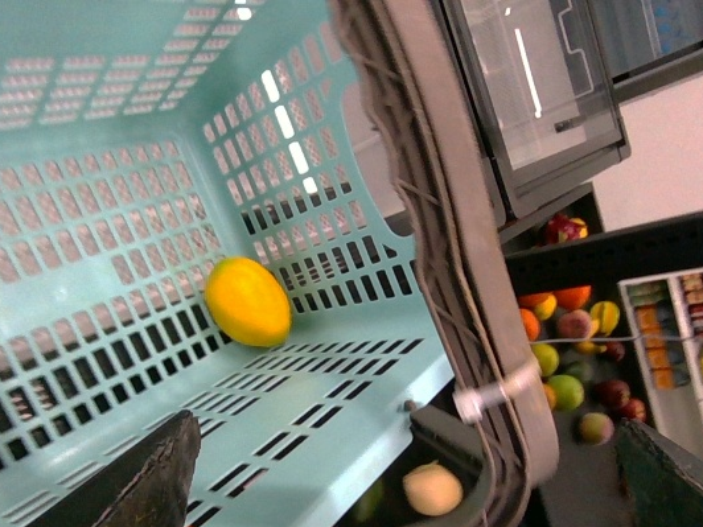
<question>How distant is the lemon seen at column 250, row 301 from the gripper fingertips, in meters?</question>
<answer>That's about 0.306 meters.</answer>
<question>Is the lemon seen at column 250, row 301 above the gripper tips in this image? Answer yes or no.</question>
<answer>Yes.</answer>
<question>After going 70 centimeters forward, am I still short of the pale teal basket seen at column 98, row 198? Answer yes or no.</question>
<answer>No</answer>
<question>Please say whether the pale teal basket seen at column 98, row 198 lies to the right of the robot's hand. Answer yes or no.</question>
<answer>No</answer>
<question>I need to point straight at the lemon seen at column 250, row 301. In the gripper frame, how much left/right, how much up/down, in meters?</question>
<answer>To center the lemon seen at column 250, row 301 on the tool axis, the gripper moves 0.091 meters left and 0.112 meters down.</answer>
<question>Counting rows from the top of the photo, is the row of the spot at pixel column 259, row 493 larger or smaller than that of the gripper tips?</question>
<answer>The row number is larger for the spot at pixel column 259, row 493.</answer>
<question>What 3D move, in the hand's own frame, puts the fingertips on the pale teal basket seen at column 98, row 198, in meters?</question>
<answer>The gripper should go 0.192 meters left, 0.038 meters down and 0.284 meters forward.</answer>
